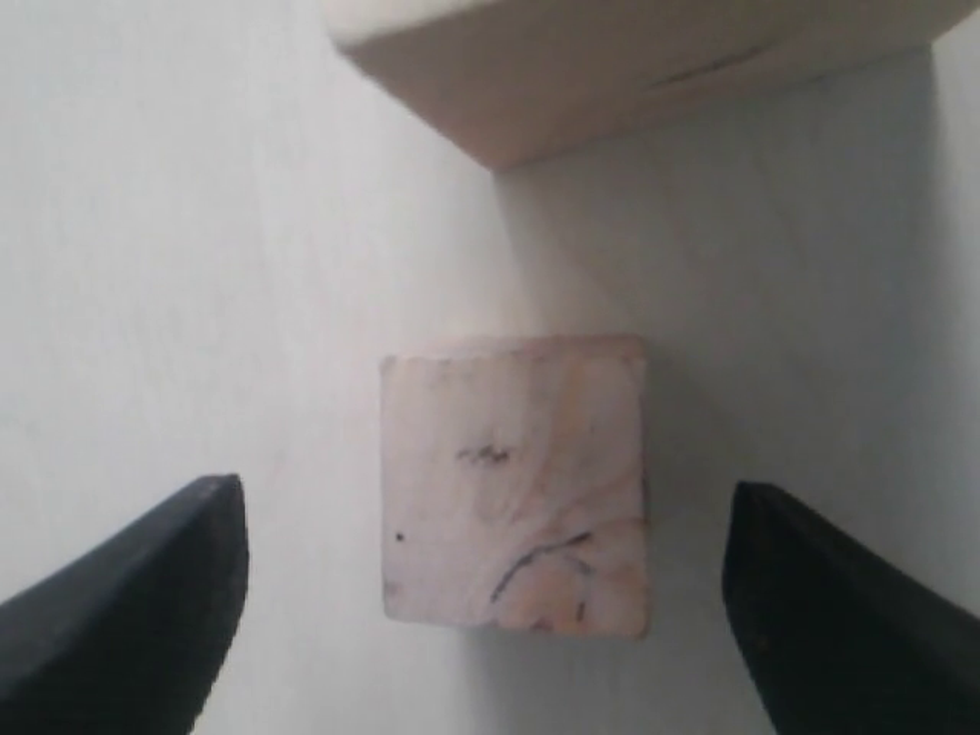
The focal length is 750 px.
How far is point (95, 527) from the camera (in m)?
0.170
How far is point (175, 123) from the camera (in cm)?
15.9
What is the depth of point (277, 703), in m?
0.164
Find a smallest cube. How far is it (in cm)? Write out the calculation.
Pixel: (515, 529)
Edge pixels: (383, 489), (642, 485)
Apparent size = √((642 - 383)² + (489 - 485)²) = 259 px
Physical size ≈ 3.8 cm
Distance from the camera = focal length × physical size / apparent size = 750 × 3.8 / 259 = 11.0 cm
